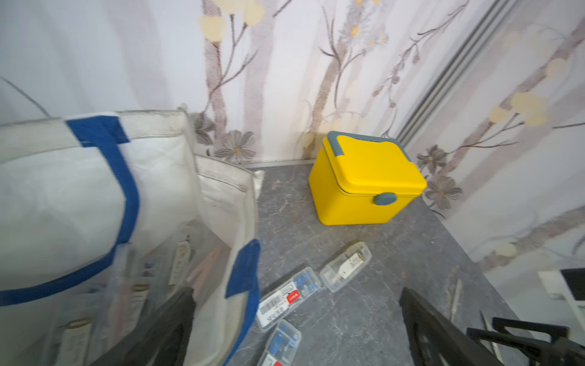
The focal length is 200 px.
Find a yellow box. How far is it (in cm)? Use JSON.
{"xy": [366, 181], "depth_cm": 38.1}
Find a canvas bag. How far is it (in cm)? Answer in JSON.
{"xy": [64, 212], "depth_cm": 22.6}
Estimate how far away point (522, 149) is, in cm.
49.5
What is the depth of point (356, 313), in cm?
37.4
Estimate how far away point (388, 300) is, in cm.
41.0
